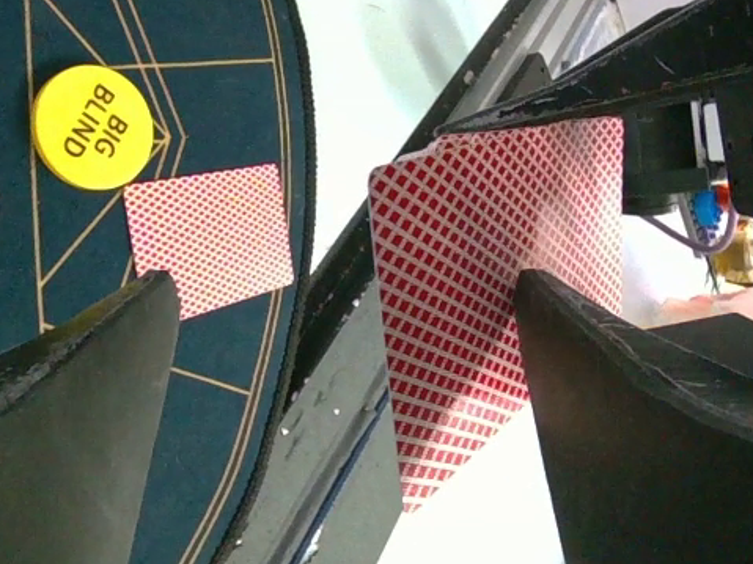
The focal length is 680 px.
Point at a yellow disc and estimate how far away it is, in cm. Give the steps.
Position in the image: (93, 128)
Edges: (92, 65), (92, 189)
Apparent size = 189 - 65 = 124 px
Physical size ~ 5.0 cm
Distance from the camera = focal length * physical size / apparent size = 680 * 5.0 / 124 = 27.4 cm
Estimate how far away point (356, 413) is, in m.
0.388
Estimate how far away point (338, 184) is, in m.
0.390
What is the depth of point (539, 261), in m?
0.158
